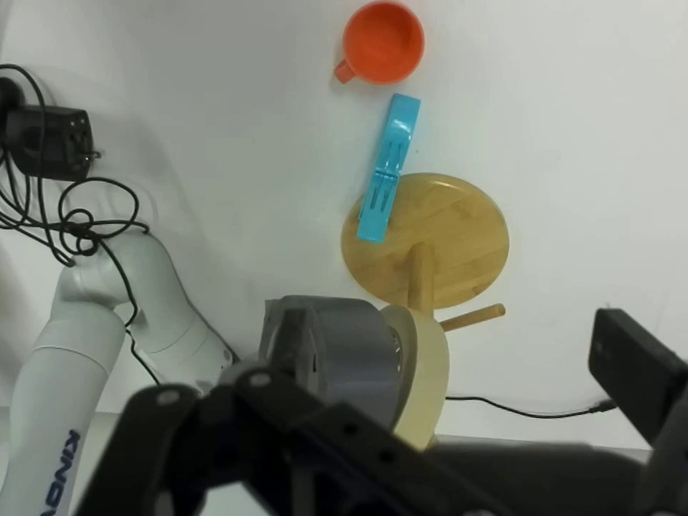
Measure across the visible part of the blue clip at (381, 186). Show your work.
Actual span ≈ 12.3 cm
Opposite edges: (367, 240), (407, 96)
Span in the image = √((407 − 367)² + (240 − 96)²) = 149 px
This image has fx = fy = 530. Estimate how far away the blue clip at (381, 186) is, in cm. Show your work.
Depth = focal length × actual span ÷ span in the image = 530 × 12.3 ÷ 149 = 43.8 cm
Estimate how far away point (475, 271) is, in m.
0.530
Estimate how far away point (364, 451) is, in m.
0.086
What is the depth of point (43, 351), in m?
0.450
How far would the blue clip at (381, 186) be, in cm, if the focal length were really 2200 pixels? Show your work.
Depth = focal length × actual span ÷ span in the image = 2200 × 12.3 ÷ 149 = 181.6 cm
